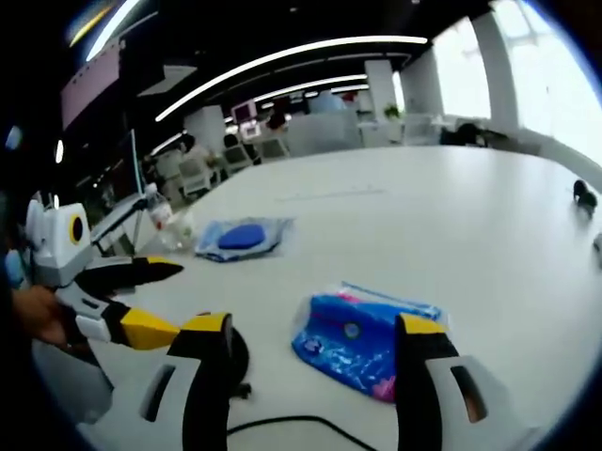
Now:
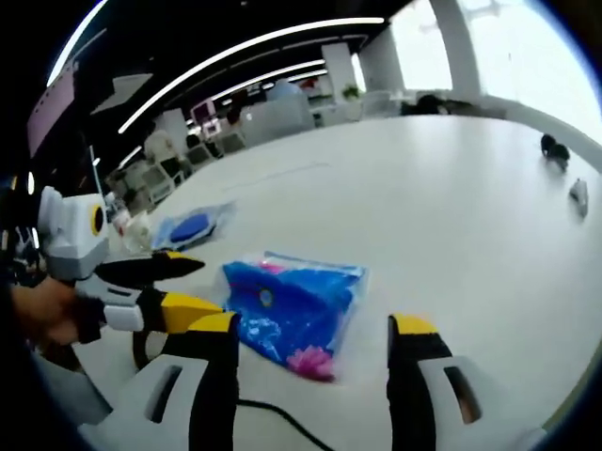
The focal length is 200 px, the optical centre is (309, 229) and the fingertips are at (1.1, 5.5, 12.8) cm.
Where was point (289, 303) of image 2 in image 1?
[375, 336]
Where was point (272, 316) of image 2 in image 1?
[355, 347]
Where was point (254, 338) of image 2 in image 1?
[341, 370]
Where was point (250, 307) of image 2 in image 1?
[331, 337]
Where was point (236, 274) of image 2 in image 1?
[323, 306]
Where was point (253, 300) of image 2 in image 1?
[336, 331]
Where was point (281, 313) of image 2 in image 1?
[365, 345]
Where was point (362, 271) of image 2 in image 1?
[436, 310]
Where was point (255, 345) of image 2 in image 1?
[340, 375]
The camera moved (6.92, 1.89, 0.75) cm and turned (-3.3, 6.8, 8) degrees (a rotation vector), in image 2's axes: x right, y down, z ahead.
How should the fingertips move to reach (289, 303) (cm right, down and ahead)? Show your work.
Match in image 1: (375, 336)
Lens distortion: too large to triangulate
Depth ≈ 15.8 cm
Right of the camera ≈ -1.7 cm
Down from the camera ≈ 6.2 cm
Offset = (right, down, depth) - fingertips = (-1.7, 6.2, 15.8) - (1.1, 5.5, 12.8) = (-2.8, 0.7, 3.0) cm
Between the fingers? no
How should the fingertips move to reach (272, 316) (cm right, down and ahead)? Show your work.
Match in image 1: (355, 347)
Lens distortion: too large to triangulate
Depth ≈ 15.9 cm
Right of the camera ≈ -3.2 cm
Down from the camera ≈ 7.5 cm
Offset = (right, down, depth) - fingertips = (-3.2, 7.5, 15.9) - (1.1, 5.5, 12.8) = (-4.3, 2.0, 3.1) cm
Between the fingers? no
